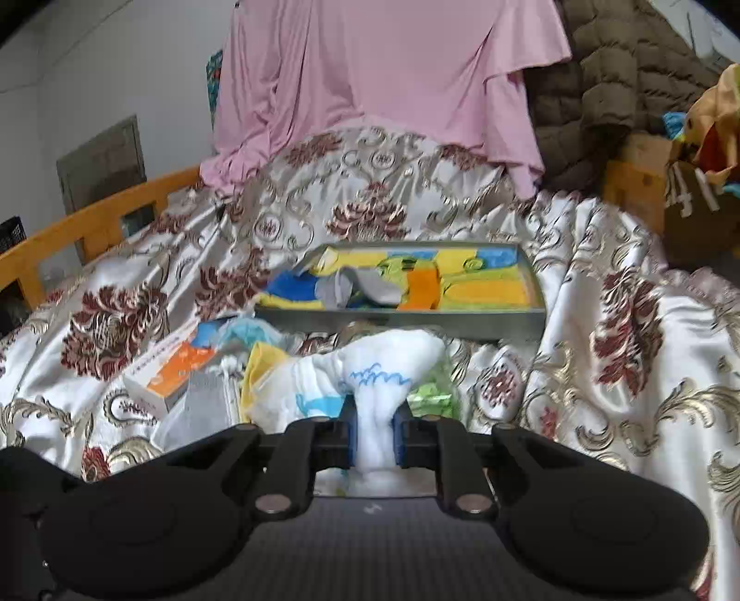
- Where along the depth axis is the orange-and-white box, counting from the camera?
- About 30.3 cm.
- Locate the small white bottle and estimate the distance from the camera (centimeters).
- This image doesn't seem to have a small white bottle in it.
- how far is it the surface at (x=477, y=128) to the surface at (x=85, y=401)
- Just about 114.0 cm.
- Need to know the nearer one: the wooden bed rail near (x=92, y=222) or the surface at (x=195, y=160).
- The wooden bed rail near (x=92, y=222), I think.
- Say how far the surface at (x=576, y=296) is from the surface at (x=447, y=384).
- Roughly 20.6 cm in a straight line.
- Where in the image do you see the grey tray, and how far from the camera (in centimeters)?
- (x=532, y=318), 33.4 cm
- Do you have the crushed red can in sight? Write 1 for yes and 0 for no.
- 0
